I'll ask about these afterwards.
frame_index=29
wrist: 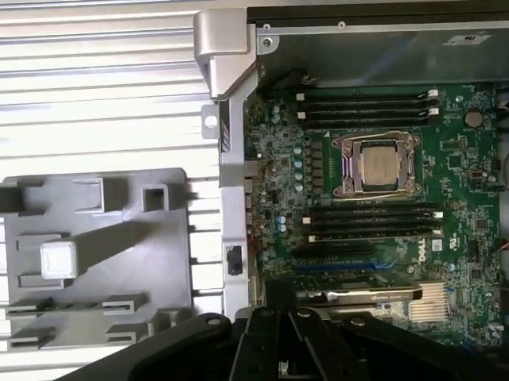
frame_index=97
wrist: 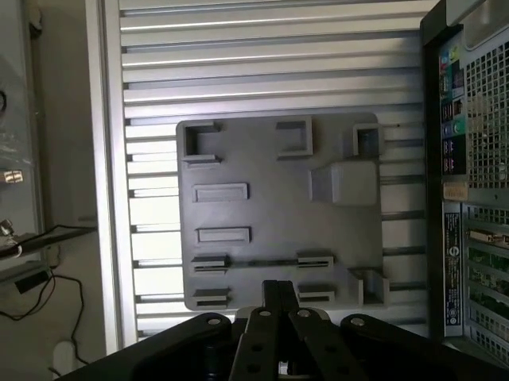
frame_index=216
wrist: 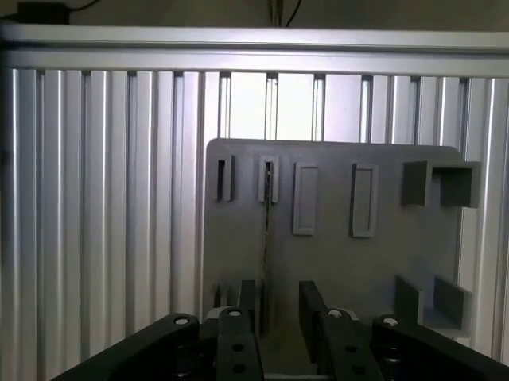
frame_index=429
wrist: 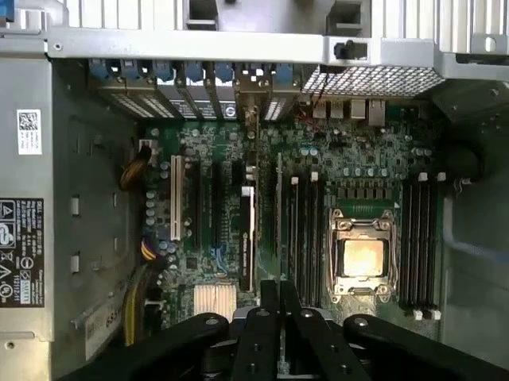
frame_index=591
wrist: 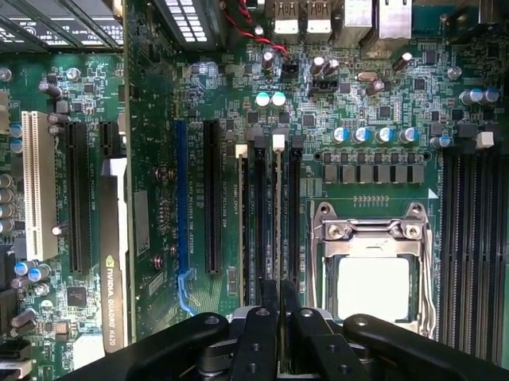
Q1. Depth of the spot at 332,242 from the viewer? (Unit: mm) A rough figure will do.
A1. 186 mm

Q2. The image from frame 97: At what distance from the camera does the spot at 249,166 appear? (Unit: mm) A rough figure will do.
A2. 335 mm

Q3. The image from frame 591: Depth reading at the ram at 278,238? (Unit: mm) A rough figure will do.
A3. 189 mm

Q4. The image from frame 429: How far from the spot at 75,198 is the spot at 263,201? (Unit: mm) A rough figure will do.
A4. 182 mm

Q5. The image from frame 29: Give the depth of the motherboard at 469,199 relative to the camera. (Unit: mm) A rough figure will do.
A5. 358 mm

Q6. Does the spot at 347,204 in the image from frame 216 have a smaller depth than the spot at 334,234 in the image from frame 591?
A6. no

